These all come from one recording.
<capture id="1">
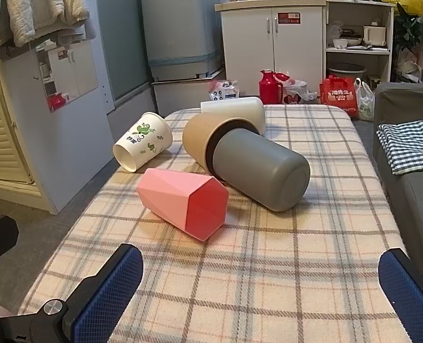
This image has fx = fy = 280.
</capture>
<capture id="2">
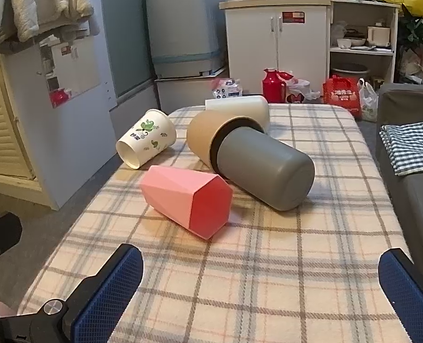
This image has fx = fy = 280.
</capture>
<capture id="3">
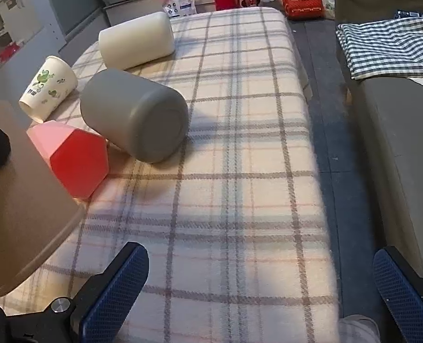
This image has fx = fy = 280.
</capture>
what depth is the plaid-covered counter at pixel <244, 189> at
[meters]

Roughly 0.226 metres.

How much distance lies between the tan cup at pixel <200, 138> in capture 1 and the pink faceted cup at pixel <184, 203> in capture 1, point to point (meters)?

Roughly 0.121 metres.

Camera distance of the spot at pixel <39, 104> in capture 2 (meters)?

Roughly 1.118 metres.

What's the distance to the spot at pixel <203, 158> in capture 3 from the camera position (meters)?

Roughly 0.256 metres.

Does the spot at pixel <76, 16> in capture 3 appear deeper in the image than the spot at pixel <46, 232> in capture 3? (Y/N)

Y.

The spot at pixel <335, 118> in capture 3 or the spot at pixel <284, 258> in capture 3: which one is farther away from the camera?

The spot at pixel <335, 118> in capture 3.

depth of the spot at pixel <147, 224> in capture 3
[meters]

Roughly 0.227 metres.

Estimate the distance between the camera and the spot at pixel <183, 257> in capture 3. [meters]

Roughly 0.202 metres.

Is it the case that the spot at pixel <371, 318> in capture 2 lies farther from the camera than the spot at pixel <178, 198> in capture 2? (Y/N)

N.

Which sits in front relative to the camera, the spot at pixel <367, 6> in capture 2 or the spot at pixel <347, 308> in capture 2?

The spot at pixel <347, 308> in capture 2.

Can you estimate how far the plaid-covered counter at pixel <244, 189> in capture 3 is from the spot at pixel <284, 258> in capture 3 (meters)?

Roughly 0.067 metres.

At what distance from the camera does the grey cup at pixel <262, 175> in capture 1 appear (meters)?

Roughly 0.281 metres.

